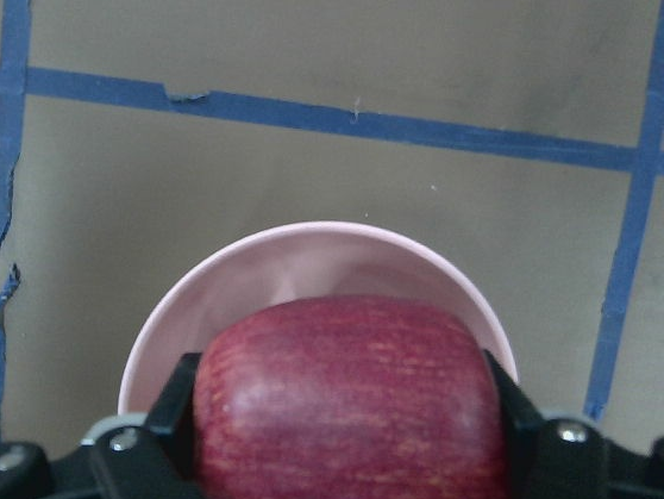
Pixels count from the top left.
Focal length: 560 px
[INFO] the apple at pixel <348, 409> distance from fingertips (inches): 2
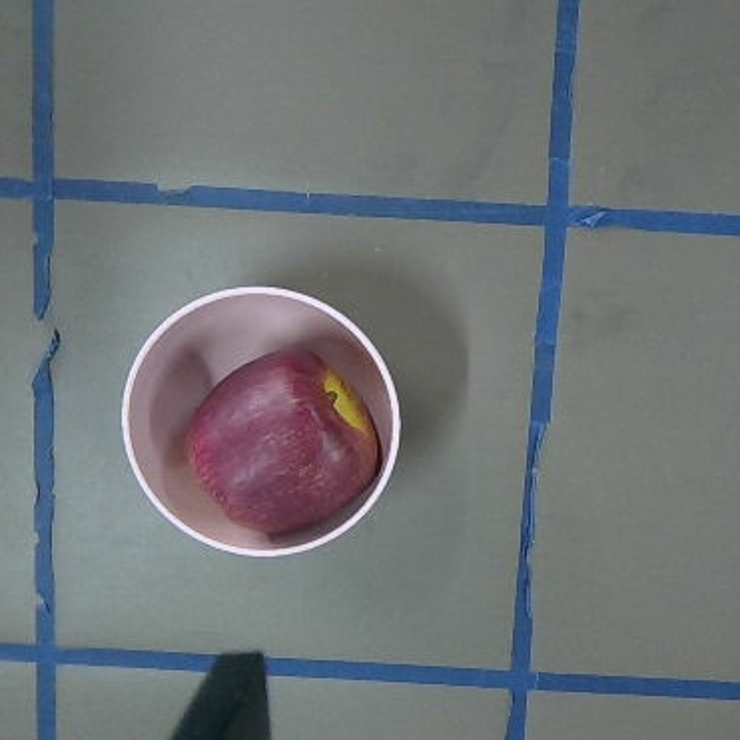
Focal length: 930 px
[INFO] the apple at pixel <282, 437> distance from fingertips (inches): 10
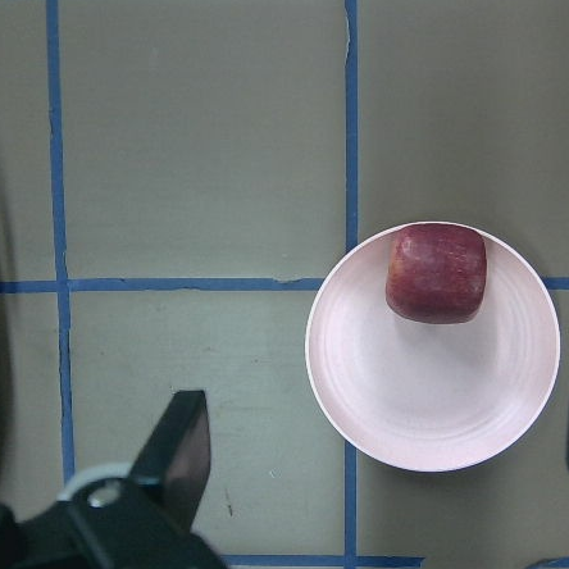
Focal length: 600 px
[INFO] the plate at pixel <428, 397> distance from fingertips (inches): 13
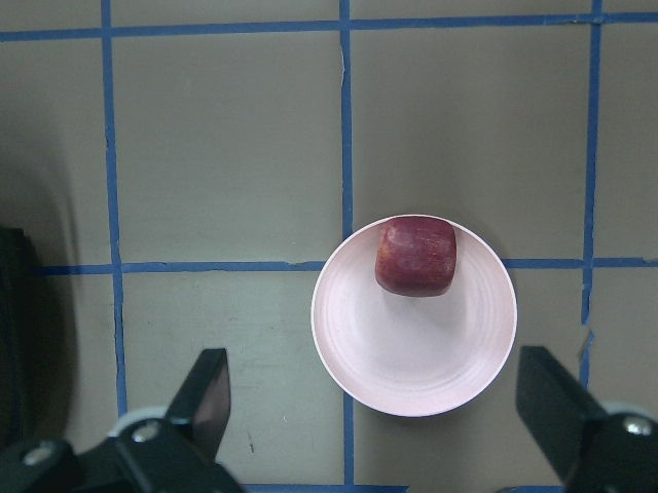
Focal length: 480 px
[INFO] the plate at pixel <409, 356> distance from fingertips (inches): 13
